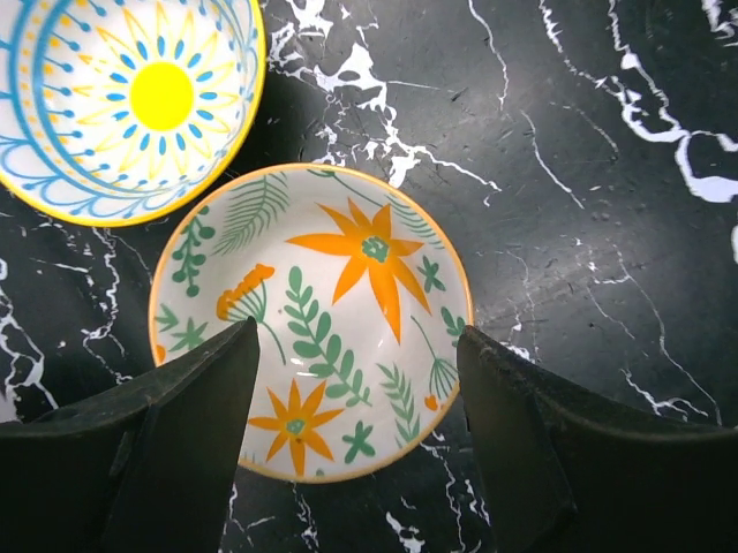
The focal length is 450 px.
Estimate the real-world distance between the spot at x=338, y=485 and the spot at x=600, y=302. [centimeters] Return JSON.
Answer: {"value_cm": 15.8}
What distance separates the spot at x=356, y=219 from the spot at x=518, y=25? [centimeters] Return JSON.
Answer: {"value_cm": 11.6}
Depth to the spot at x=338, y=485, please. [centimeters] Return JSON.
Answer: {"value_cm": 23.1}
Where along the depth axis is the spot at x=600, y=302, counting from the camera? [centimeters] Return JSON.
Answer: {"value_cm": 21.2}
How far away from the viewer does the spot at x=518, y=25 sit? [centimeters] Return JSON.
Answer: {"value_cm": 20.2}
